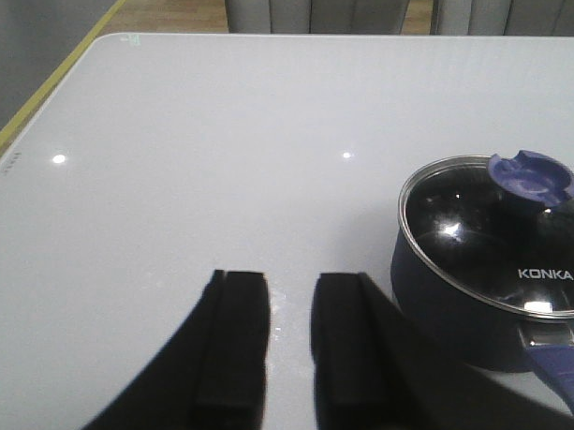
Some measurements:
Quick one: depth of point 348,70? 28.8 in
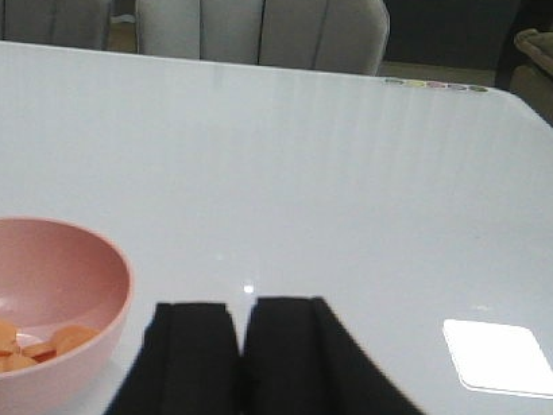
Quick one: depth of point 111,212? 20.4 in
